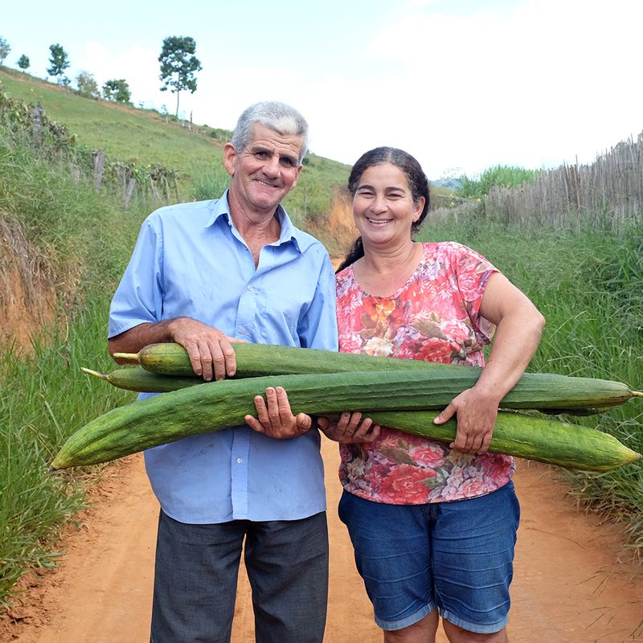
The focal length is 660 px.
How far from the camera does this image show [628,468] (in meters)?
4.33

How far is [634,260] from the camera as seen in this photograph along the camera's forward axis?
635cm

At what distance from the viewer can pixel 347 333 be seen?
2.64m

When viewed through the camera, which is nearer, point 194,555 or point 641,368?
point 194,555

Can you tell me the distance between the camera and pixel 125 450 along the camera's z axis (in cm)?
227

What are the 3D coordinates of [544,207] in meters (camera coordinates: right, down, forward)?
(4.10, -2.09, 12.19)

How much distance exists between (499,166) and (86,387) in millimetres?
22220

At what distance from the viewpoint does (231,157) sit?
105 inches

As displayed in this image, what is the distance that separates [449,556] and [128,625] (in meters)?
2.01

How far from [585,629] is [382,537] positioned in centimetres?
158

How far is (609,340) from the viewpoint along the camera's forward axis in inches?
217

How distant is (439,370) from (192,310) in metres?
0.92

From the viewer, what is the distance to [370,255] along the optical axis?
9.00 ft

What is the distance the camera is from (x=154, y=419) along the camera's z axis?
7.23 ft

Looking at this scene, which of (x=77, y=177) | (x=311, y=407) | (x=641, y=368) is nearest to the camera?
(x=311, y=407)

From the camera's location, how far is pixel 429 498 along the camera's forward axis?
8.16ft

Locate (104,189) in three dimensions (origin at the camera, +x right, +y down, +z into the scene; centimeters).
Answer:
(-357, -218, 1091)

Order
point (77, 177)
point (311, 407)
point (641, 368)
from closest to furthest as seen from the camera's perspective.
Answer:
point (311, 407) < point (641, 368) < point (77, 177)

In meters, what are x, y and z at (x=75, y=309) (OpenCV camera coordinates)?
(-2.57, -0.12, 6.93)

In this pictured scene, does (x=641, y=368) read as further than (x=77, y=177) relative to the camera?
No

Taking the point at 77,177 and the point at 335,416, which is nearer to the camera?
the point at 335,416

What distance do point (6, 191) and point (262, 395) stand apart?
5.41 meters

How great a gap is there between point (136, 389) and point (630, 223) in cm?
634
